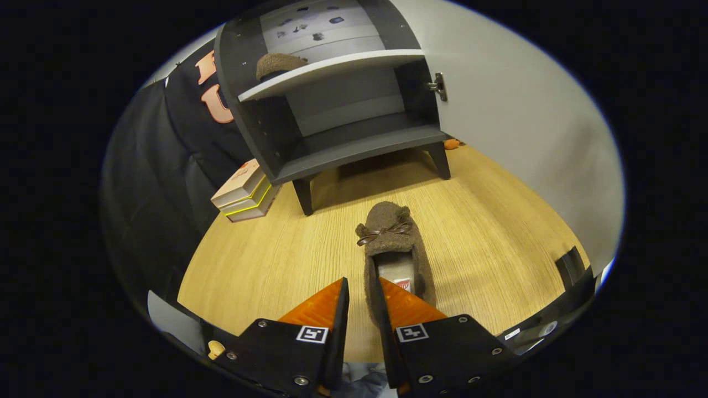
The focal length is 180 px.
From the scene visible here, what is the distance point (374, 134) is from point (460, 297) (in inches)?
14.13

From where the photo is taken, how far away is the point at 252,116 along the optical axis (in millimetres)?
243

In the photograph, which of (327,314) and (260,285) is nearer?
(327,314)

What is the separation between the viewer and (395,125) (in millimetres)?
363

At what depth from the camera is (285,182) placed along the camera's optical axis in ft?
0.977

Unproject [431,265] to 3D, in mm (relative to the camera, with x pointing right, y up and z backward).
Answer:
(100, -94, -224)

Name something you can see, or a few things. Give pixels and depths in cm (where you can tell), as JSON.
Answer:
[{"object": "shoe cabinet", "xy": [338, 110], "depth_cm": 45.4}, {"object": "wooden floor", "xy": [498, 232], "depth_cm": 22.1}, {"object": "brown slipper", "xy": [393, 249]}]

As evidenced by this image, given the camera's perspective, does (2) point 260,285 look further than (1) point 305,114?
No

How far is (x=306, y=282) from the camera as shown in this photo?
249mm

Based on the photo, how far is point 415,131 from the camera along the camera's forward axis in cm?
30.7

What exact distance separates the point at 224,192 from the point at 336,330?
18.65 inches

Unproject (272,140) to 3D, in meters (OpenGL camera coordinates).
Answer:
(-0.172, 0.152, -0.312)

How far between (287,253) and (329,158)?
0.209 metres

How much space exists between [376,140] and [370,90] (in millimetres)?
265

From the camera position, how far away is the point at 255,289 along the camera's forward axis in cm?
25.4

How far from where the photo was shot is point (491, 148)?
0.574 feet

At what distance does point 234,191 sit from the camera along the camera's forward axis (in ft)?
1.229

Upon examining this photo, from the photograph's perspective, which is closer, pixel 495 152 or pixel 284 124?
pixel 495 152
